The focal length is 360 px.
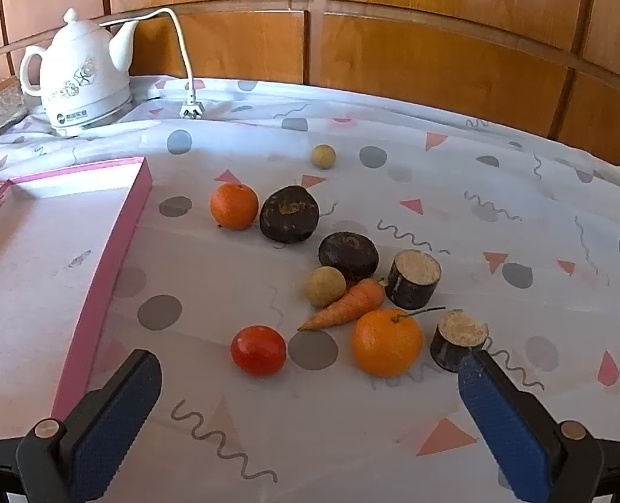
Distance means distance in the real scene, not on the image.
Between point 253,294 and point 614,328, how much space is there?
30.5 cm

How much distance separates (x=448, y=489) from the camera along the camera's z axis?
14.8 cm

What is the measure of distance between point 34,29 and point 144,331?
78.7cm

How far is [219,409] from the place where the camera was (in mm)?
181

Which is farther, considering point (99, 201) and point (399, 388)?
point (99, 201)

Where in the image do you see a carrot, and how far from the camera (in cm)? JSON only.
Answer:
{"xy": [345, 302], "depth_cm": 23.1}

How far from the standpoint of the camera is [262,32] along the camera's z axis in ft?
1.528

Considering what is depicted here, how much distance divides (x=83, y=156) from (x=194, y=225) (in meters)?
0.223

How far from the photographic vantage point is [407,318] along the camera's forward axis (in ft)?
0.654

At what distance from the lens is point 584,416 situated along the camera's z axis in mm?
173

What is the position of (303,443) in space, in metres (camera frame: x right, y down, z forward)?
(-0.003, 0.100, 0.170)

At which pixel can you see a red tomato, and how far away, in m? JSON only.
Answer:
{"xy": [258, 349], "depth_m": 0.189}

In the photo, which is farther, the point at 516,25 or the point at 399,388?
the point at 516,25

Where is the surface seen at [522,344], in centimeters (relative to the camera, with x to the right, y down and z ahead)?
(15.3, 6.8, 22.3)

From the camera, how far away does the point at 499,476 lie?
0.151 metres

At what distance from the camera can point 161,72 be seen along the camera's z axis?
53.7 cm

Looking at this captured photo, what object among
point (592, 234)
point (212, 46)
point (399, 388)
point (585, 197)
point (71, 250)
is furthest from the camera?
point (212, 46)

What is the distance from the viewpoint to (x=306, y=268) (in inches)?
10.58

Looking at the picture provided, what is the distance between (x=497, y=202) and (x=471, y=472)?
0.286m
